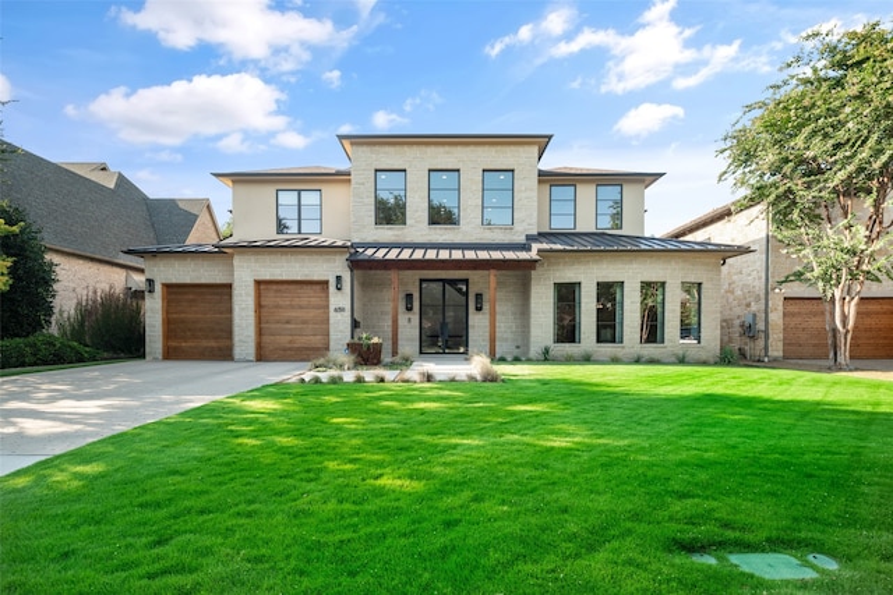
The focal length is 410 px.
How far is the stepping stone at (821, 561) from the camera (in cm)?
254.1
